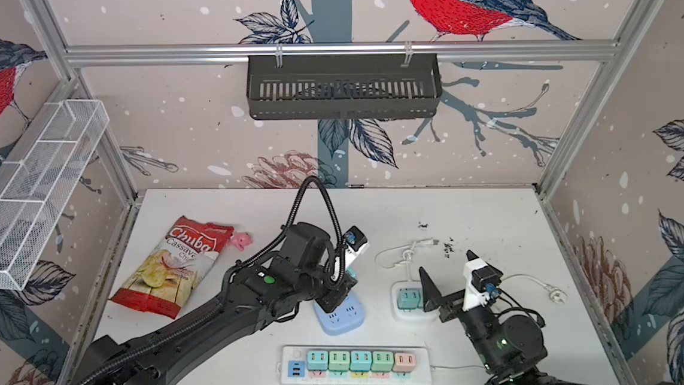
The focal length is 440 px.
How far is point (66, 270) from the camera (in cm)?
98.6
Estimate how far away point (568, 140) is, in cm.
112.1
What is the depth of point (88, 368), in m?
0.454
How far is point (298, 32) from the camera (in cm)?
94.7
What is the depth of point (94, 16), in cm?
90.7
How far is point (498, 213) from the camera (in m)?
1.185
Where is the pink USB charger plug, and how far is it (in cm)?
(403, 363), 83.6 cm
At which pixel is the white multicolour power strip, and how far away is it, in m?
(348, 367), 0.856 m
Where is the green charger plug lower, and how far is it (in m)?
(383, 361), 0.839 m
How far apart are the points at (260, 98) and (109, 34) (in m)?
0.346
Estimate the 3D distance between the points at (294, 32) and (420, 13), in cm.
27.0
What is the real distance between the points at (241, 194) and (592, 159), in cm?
90.9
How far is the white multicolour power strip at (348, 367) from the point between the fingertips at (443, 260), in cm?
27.9
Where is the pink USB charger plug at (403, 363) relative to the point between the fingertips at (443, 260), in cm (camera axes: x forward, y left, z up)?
2.6, 6.9, -19.9
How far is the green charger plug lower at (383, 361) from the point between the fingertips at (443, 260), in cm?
22.7
